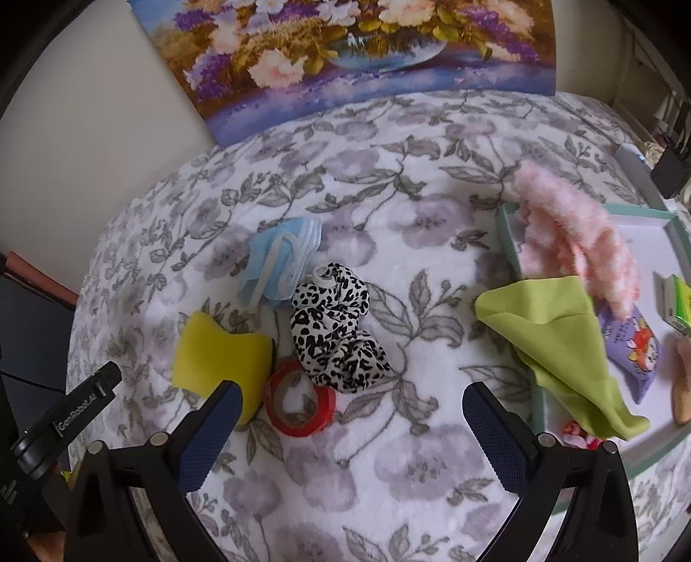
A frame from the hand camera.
Operator: Kindly provide the distance between the tray at x=505, y=225 and pixel x=495, y=192. Reply in plain English.
Robot: Somewhere around 6.7 cm.
Operator: Kindly provide the distance between pixel x=442, y=419 and pixel x=467, y=320. Reply in plain English.
Robot: Somewhere around 7.4 cm.
Operator: Kindly provide the distance between pixel x=461, y=308 and pixel x=520, y=233. Reply in plain English.
Robot: Somewhere around 8.7 cm.
Operator: Kindly provide the distance between pixel x=429, y=231 and pixel x=458, y=436. Reply in plain English.
Robot: Somewhere around 16.5 cm.
Operator: What's the range from the camera to the tray at x=505, y=225? Reply in plain English.
Robot: Its depth is about 16.8 cm.
Operator: which of pixel x=458, y=436 and pixel x=461, y=308 does the camera see from farther away
Reply in plain English.
Robot: Pixel x=461, y=308 is more distant.
Operator: For this image, determine the depth of pixel x=495, y=192. Reply in plain English.
Robot: Looks like 21.0 cm.
Operator: Find the distance between pixel x=520, y=233 and the camera. Reply in plain English.
Robot: Maybe 18.4 cm.
